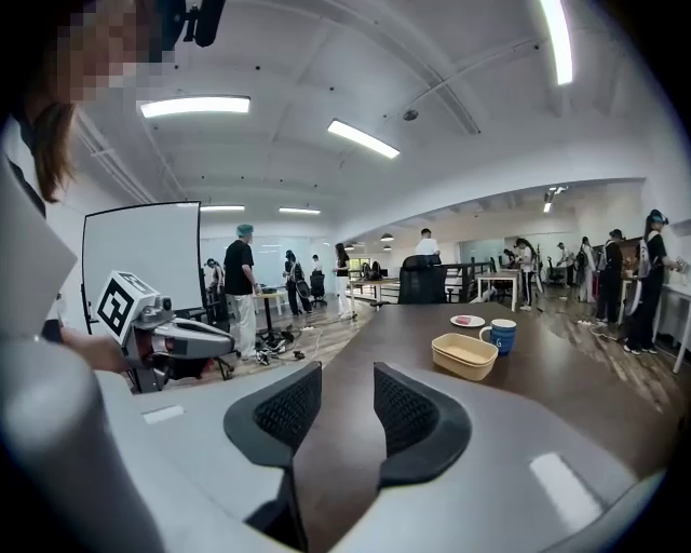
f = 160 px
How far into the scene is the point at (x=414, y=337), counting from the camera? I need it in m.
0.596 m
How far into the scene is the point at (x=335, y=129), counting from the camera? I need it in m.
1.629 m
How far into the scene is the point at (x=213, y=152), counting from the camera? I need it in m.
2.306 m
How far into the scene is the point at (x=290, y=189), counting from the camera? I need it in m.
4.222 m
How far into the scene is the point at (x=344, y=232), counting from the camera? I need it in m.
5.571 m
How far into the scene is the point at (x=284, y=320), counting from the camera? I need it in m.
3.380 m
